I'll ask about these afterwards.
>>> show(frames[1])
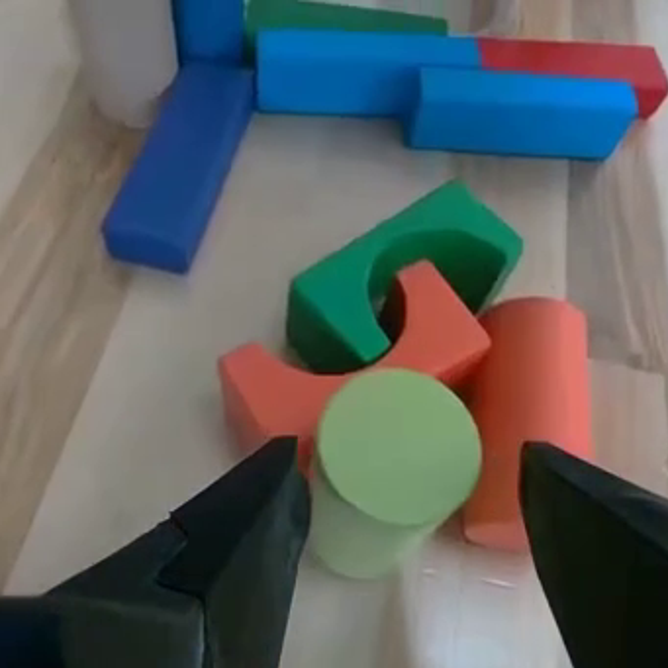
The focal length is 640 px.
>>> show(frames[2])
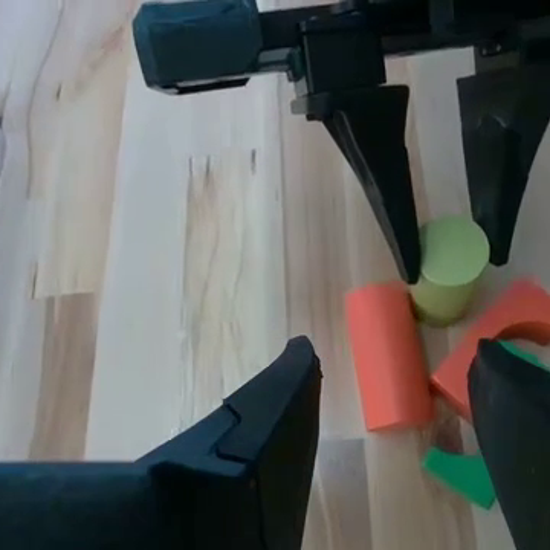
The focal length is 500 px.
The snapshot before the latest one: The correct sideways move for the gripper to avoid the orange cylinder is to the left.
